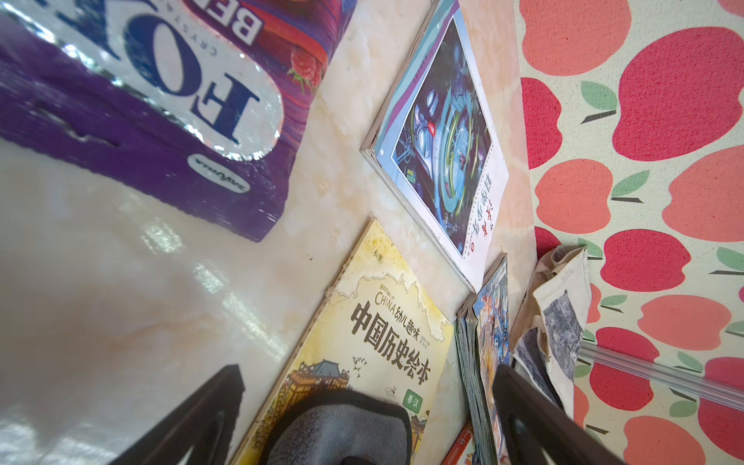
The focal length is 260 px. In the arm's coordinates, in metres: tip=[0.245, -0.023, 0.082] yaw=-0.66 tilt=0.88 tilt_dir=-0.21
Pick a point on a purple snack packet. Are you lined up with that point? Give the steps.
Purple snack packet: at (140, 101)
Going straight down, the gripper lands at: (274, 316)
Error right in the image ≈ -0.050 m
Error up in the image ≈ 0.089 m
Image right, in the arm's axes = (cos(yaw), sin(yaw)) = (cos(-0.66), sin(-0.66)) = (0.790, -0.613)
Image up, in the arm's axes = (-sin(yaw), cos(yaw)) = (0.613, 0.790)
Move = error right × image right + error up × image up = -0.050 × (0.790, -0.613) + 0.089 × (0.613, 0.790) = (0.015, 0.101) m
New position = tip + move = (0.245, -0.023) + (0.015, 0.101) = (0.260, 0.078) m
Distance to move = √(0.015² + 0.101²) = 0.102 m
Lined up (within 0.02 m)? 0.102 ≥ 0.02, so no
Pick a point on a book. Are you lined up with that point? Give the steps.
Book: at (374, 334)
Going straight down, the gripper lands at: (274, 316)
Error right in the image ≈ 0.078 m
Error up in the image ≈ -0.041 m
Image right, in the arm's axes = (cos(yaw), sin(yaw)) = (cos(-0.66), sin(-0.66)) = (0.790, -0.613)
Image up, in the arm's axes = (-sin(yaw), cos(yaw)) = (0.613, 0.790)
Move = error right × image right + error up × image up = 0.078 × (0.790, -0.613) + (-0.041) × (0.613, 0.790) = (0.036, -0.080) m
New position = tip + move = (0.245, -0.023) + (0.036, -0.080) = (0.281, -0.103) m
Distance to move = √(0.036² + (-0.080)²) = 0.088 m
Lined up (within 0.02 m)? 0.088 ≥ 0.02, so no
